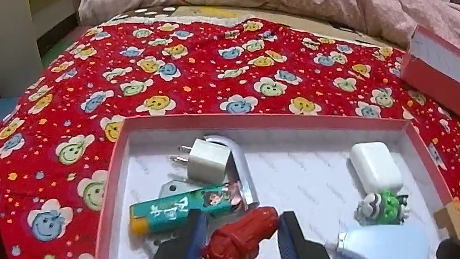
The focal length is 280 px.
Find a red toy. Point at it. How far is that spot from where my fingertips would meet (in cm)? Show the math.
Where the fingertips would meet: at (238, 219), depth ≈ 13.1 cm
Red toy: at (233, 243), depth ≈ 11.0 cm
Ahead = object depth − fingertip depth = 11.0 − 13.1 = -2.1 cm
Right of the fingertips ≈ -0.2 cm
Down from the fingertips ≈ 0.5 cm
Distance = √(ahead² + right² + down²) = √((-2.1)² + (-0.2)² + 0.5²) = 2.2 cm
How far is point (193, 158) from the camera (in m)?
0.203
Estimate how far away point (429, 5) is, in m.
0.593
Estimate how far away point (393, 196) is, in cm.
21.0
